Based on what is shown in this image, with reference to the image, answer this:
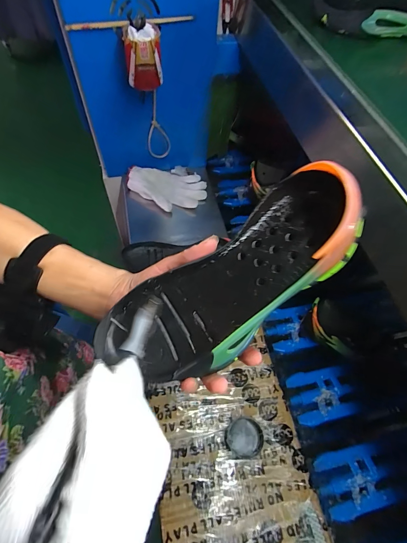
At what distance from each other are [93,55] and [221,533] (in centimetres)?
86.8

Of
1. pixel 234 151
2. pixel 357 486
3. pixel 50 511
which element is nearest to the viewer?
pixel 50 511

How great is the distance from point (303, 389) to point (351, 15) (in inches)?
24.60

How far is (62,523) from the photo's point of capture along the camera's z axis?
0.140 meters

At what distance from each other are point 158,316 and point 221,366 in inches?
2.86

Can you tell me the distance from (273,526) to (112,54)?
87.8 cm

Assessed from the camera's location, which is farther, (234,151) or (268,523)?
(234,151)

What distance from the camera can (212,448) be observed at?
489 millimetres

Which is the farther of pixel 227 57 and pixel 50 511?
pixel 227 57

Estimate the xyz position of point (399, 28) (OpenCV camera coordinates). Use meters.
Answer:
(0.303, -0.374, 0.455)

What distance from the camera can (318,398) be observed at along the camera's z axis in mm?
567

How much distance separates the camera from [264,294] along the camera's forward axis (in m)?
0.237

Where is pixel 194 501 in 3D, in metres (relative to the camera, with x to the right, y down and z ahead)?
(-0.013, 0.353, 0.453)

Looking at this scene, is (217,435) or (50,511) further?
(217,435)

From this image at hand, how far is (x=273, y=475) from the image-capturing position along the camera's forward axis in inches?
18.78

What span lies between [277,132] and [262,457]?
0.786m

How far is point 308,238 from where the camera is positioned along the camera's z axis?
23.5 centimetres

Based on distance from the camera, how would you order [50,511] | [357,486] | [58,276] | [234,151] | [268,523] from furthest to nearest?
[234,151], [357,486], [268,523], [58,276], [50,511]

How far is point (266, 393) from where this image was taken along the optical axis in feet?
1.764

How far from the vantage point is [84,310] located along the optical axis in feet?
1.010

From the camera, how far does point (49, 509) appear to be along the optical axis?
14.7cm

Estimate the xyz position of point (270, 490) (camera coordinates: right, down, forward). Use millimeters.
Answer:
(106, 346, 468)

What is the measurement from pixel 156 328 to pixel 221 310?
6.2 cm
